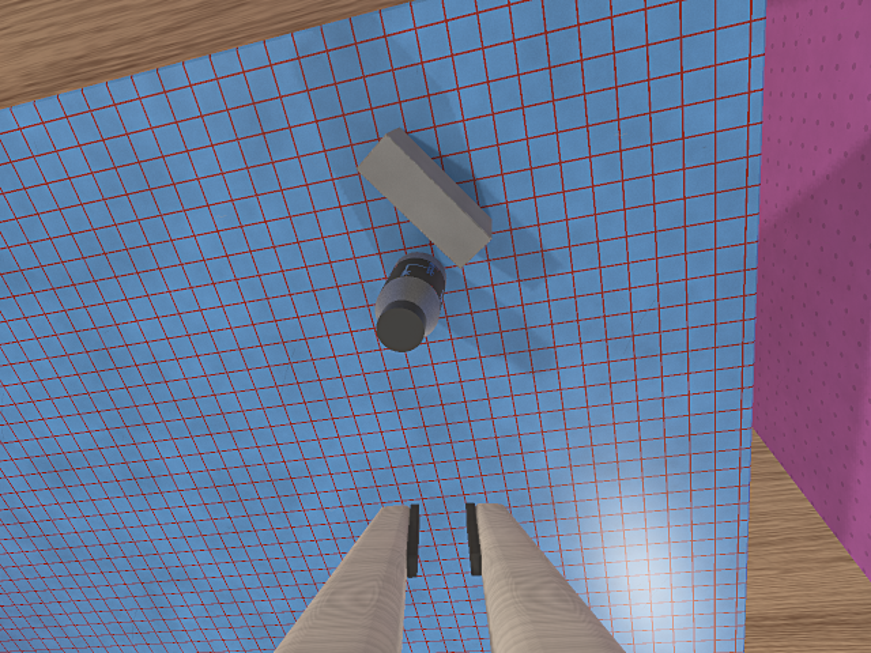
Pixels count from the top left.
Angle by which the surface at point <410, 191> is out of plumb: 90 degrees
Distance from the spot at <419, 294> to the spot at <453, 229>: 4.7 centimeters
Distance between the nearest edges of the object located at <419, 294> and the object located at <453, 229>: 2.1 centimeters
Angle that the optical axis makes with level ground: 65 degrees
